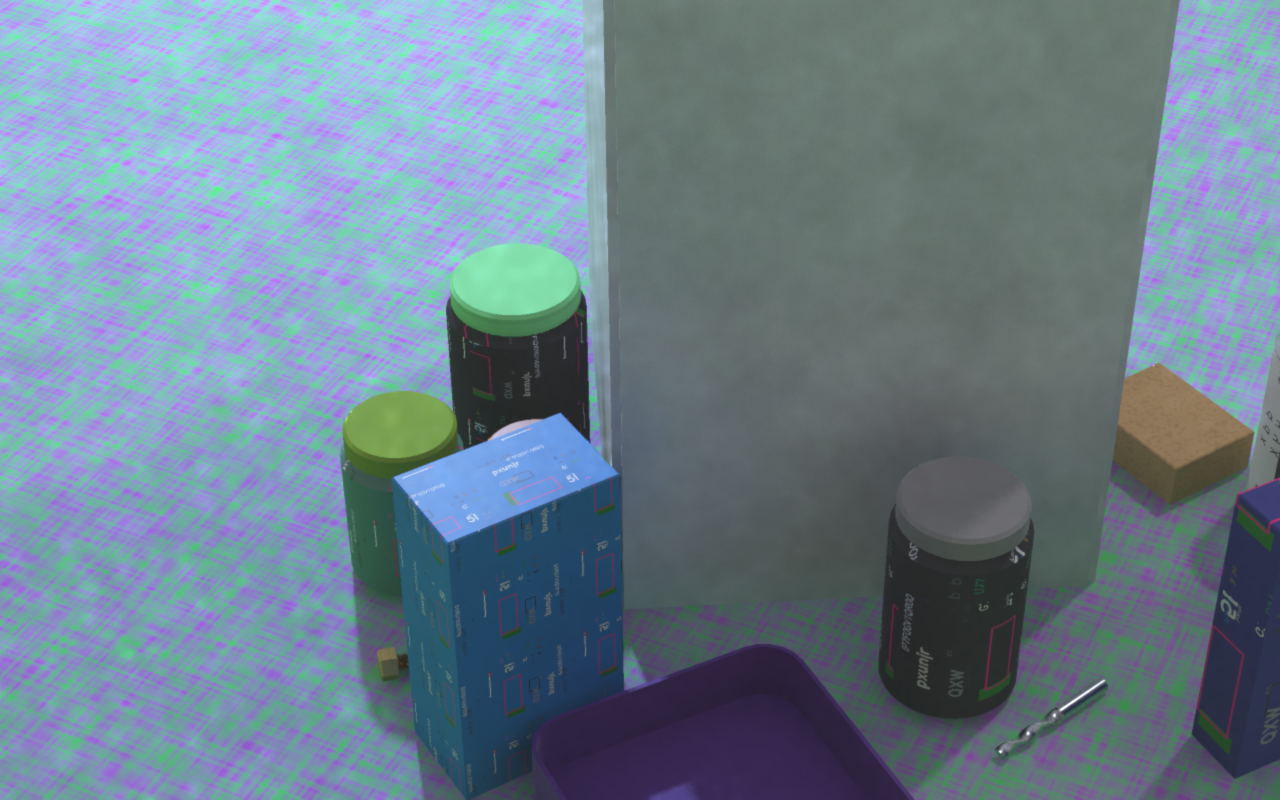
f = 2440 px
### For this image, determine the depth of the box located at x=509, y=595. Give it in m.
1.18 m

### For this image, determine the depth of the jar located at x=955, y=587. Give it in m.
1.23 m

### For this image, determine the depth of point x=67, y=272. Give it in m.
1.62 m

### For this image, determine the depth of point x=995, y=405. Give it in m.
1.29 m

